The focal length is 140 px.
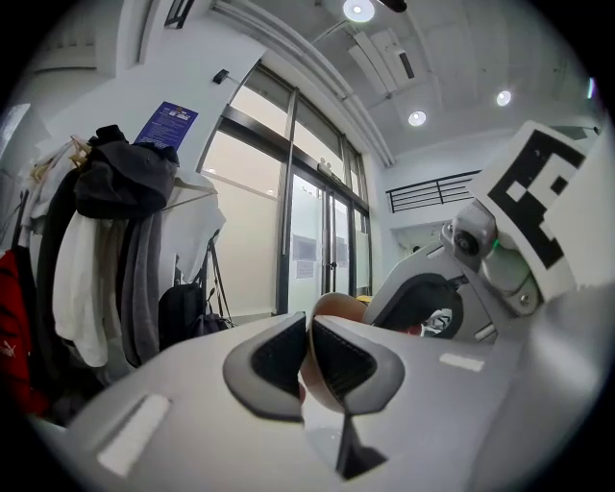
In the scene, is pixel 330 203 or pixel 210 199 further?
pixel 330 203

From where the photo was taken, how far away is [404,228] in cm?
387.7

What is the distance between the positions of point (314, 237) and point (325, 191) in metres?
0.802

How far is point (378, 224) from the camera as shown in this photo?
3.276m

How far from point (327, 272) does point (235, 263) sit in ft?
4.210

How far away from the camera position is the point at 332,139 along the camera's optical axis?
2.797m

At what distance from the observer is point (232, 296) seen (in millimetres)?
1146

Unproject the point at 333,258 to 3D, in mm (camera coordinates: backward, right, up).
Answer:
(-2180, 429, -219)

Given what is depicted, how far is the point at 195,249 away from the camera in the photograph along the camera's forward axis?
51.1 cm

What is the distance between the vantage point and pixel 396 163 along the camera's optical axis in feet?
13.315

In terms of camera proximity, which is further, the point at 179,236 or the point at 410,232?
the point at 410,232

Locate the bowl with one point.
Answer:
(332, 308)

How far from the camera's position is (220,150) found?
3.773 ft

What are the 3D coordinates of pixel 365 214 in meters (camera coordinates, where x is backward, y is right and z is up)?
(-3.386, 1.474, 0.739)

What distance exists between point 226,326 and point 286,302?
0.974 m

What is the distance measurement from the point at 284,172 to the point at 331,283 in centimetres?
165.5

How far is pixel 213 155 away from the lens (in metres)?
1.104

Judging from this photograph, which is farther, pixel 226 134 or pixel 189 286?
pixel 226 134
